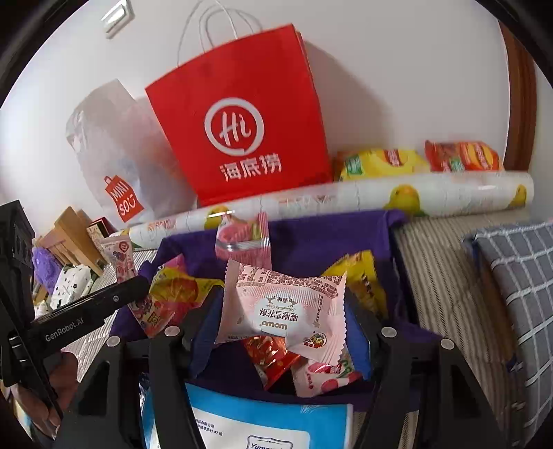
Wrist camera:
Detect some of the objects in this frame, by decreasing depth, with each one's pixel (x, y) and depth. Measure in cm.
- red paper bag: [128, 206], 33.5 cm
- yellow chip bag: [371, 163], 29.6 cm
- purple fabric storage box: [305, 247], 26.7 cm
- white plastic bag: [126, 159], 26.7 cm
- red paper bag: [242, 117], 24.1 cm
- white patterned roll: [432, 194], 21.7 cm
- yellow chip bag: [362, 279], 15.9 cm
- red candy packet: [270, 355], 15.4 cm

